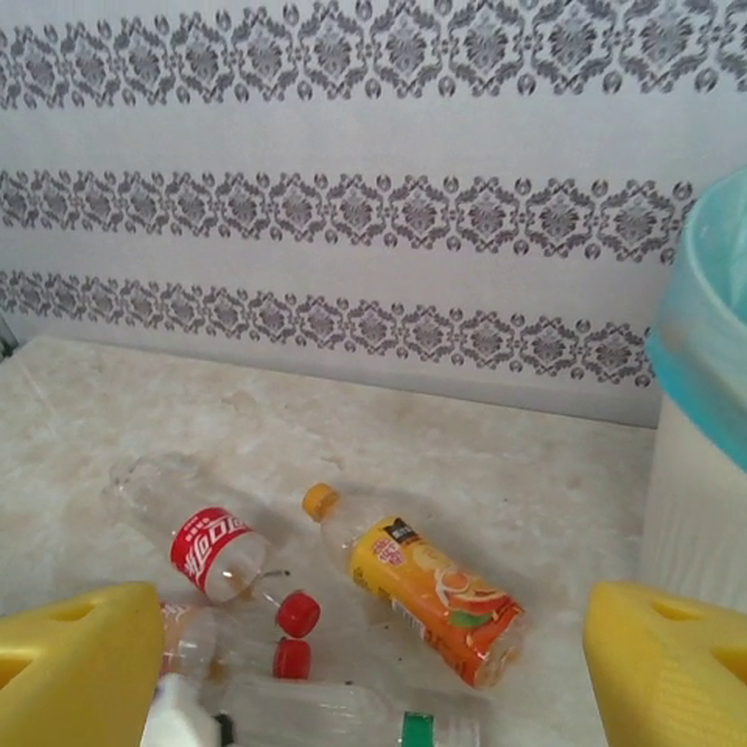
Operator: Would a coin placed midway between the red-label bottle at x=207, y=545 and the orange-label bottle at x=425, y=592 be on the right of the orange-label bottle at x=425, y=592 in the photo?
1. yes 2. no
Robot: 2. no
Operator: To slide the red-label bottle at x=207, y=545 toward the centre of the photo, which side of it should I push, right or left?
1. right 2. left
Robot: 2. left
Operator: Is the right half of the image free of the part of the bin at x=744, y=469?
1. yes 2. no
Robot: 2. no
